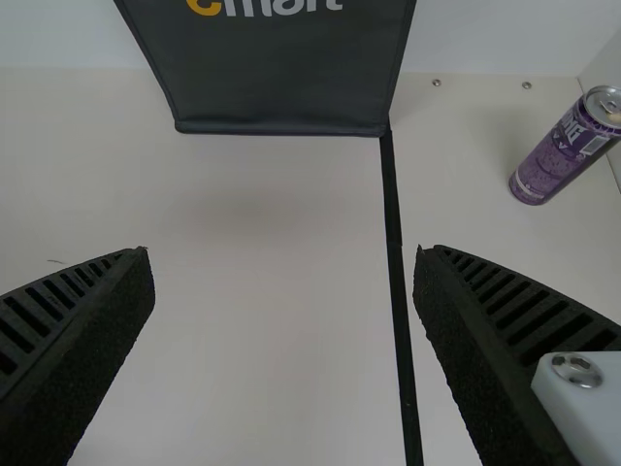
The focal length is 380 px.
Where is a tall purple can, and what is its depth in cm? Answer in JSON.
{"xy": [587, 131], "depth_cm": 37.6}
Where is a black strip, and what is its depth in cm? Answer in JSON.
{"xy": [412, 442], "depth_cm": 38.2}
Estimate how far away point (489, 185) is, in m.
0.510
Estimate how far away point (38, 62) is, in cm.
58.8
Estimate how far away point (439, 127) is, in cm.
55.1
